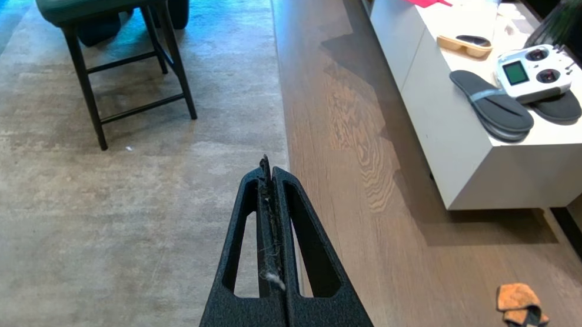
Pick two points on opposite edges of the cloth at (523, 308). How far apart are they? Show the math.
True size ≈ 12.3 cm
Edge pixels: (503, 320), (539, 299)
Size in the image = √((539 − 503)² + (320 − 299)²) = 42 px
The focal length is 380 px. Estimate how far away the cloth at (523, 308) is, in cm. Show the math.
Distance from the camera = focal length × true size / size in the image = 380 × 12.3 / 42 = 111.3 cm
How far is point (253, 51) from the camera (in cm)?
196.1
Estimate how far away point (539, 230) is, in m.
1.286
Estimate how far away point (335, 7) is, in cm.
219.4
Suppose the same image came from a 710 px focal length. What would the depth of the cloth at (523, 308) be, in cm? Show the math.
Distance from the camera = focal length × true size / size in the image = 710 × 12.3 / 42 = 207.9 cm
